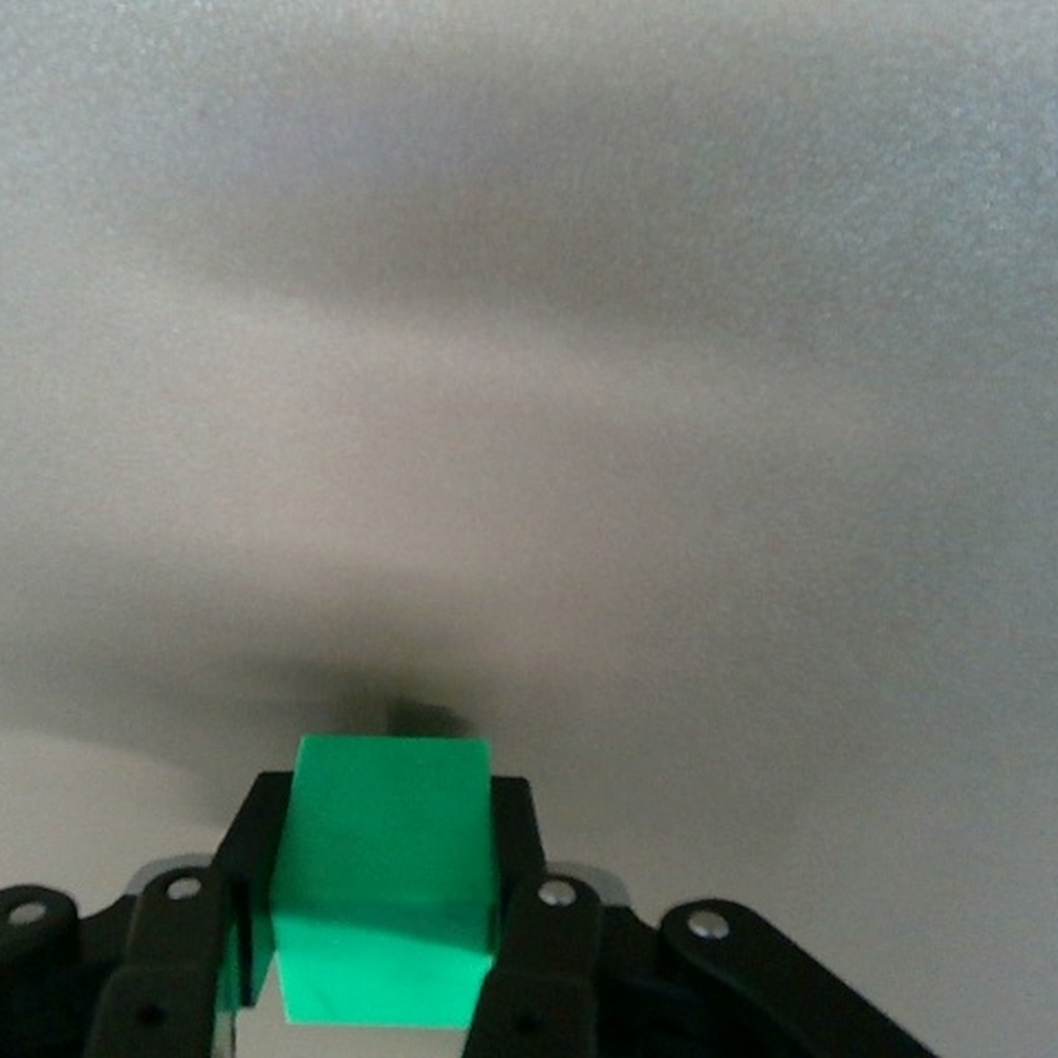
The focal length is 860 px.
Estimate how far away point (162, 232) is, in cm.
12.4
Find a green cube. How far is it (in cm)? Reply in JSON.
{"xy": [386, 878], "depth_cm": 12.6}
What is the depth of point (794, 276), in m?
0.119
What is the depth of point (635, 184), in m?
0.115
